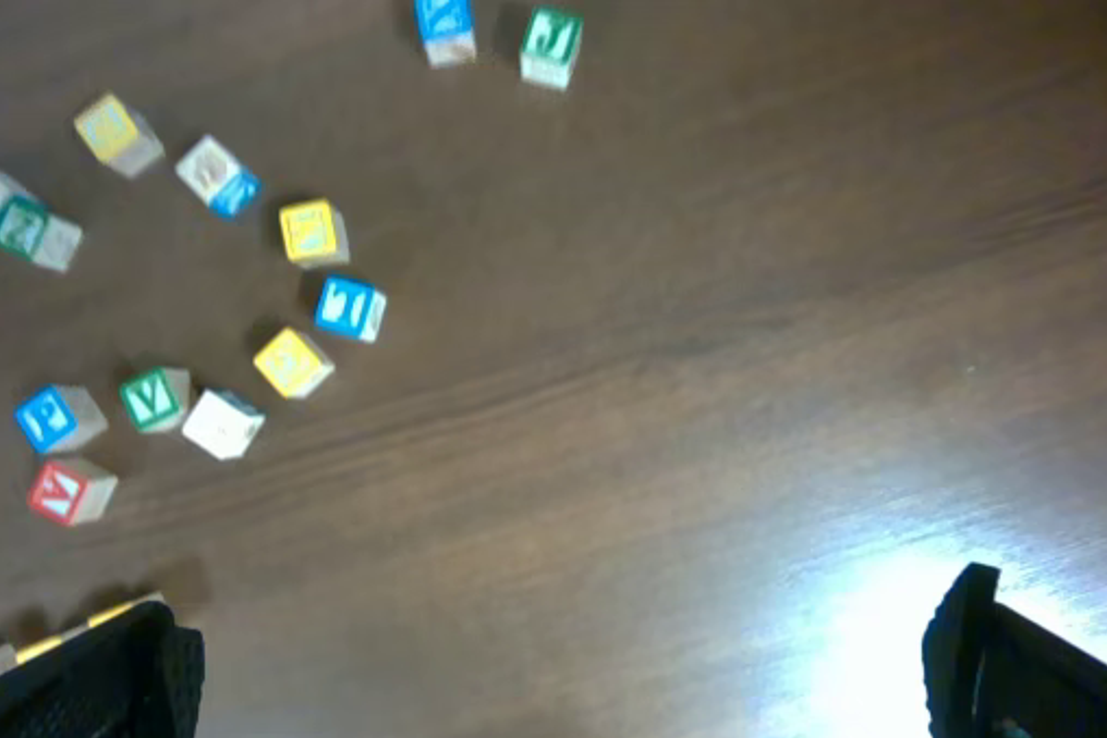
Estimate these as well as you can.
The yellow cube located at (x=293, y=362): how wide? Use mm. Answer in JSON. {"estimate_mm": 37}
